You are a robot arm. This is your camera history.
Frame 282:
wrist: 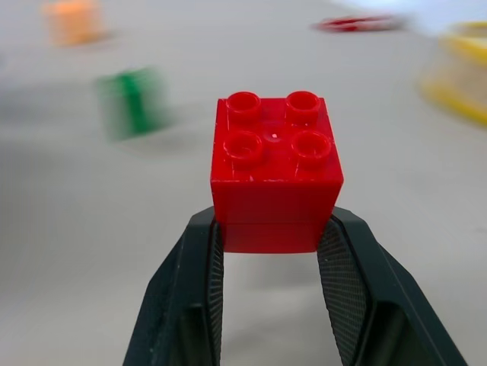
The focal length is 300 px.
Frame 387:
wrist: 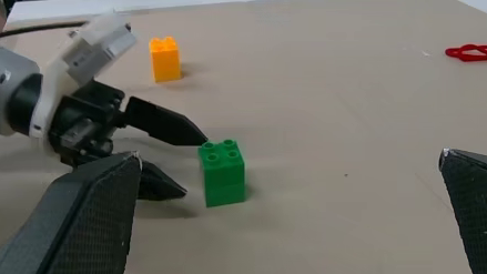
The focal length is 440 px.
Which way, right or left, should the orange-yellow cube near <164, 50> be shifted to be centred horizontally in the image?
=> right
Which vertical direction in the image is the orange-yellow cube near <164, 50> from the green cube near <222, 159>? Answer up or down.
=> up
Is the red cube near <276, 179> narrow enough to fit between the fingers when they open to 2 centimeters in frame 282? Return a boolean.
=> false
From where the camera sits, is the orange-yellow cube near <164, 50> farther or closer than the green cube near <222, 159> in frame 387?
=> farther
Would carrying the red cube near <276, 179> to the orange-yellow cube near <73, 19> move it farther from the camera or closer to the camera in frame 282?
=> farther
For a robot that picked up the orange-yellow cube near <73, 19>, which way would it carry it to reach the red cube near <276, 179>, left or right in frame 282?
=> right
